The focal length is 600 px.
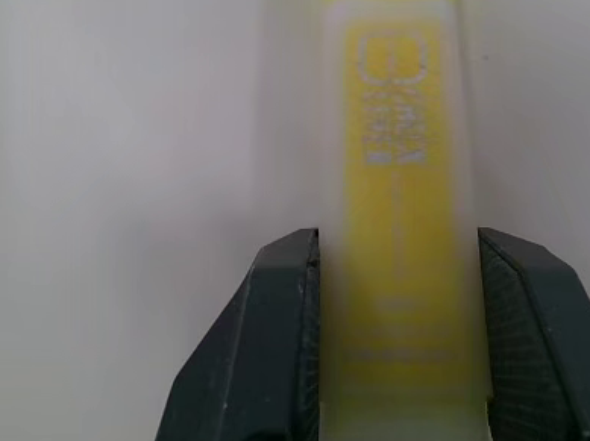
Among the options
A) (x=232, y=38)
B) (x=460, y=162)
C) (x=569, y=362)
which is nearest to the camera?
(x=569, y=362)

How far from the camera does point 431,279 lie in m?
0.08

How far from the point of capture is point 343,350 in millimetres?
79

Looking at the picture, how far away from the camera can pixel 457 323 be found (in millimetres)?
78

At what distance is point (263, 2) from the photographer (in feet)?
0.40

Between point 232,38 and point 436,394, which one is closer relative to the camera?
point 436,394

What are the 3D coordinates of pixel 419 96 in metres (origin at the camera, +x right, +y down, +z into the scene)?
(0.019, -0.019, 0.089)

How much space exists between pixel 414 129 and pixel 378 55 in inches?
0.56

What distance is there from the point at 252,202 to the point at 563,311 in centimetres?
5.9

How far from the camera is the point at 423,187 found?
8.4 cm

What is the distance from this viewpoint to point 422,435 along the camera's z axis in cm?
7.8

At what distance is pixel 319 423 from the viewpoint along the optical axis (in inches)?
2.98

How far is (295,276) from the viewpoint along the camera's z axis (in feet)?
0.24

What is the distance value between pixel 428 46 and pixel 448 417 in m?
0.06

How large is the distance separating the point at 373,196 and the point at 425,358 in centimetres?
2.3

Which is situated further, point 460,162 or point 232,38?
point 232,38

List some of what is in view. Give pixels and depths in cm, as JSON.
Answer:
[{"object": "highlighter", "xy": [398, 149], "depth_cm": 8.6}]

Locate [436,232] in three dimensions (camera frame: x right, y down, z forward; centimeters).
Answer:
(2.0, 0.2, 8.2)
